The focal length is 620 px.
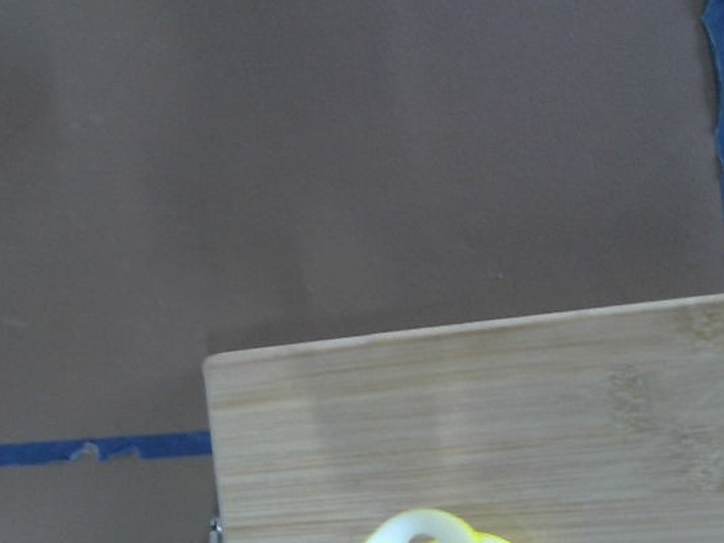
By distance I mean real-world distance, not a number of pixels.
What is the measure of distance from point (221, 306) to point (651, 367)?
16.9 cm

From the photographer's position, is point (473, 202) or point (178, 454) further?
point (178, 454)

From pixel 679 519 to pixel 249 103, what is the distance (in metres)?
0.227

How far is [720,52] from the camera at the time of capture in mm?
224

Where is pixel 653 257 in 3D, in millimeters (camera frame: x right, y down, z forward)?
(109, -5, 230)

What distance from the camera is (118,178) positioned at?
27.1 centimetres

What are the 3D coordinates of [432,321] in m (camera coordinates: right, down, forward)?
(0.028, 0.020, 0.246)

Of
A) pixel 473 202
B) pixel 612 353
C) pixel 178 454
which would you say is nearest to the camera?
pixel 612 353

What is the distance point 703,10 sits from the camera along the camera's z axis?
0.225 metres

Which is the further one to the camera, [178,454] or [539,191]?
[178,454]

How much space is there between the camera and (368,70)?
0.249 meters

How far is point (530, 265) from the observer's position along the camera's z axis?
9.39 inches

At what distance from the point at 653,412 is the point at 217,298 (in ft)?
0.572

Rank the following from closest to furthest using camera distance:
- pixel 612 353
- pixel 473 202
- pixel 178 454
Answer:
1. pixel 612 353
2. pixel 473 202
3. pixel 178 454

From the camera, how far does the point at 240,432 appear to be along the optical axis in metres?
0.245

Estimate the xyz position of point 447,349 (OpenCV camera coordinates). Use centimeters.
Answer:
(3.2, 2.9, 23.0)

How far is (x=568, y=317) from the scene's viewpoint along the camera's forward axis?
22.3 centimetres

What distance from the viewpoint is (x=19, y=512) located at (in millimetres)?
281

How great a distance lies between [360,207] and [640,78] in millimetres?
117

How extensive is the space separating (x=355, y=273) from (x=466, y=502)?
9.6 centimetres

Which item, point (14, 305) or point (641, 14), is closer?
point (641, 14)

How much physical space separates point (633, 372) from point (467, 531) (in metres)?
0.093

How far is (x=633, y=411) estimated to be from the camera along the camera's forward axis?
21.9 centimetres
